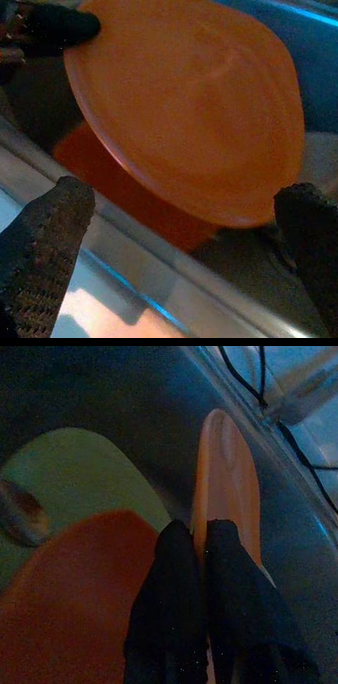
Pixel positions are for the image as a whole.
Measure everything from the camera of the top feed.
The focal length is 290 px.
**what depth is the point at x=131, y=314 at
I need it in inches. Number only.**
4.9

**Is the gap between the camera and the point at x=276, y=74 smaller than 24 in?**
Yes

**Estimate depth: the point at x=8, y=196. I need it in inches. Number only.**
6.0

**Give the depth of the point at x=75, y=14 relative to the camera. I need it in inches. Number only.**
7.8

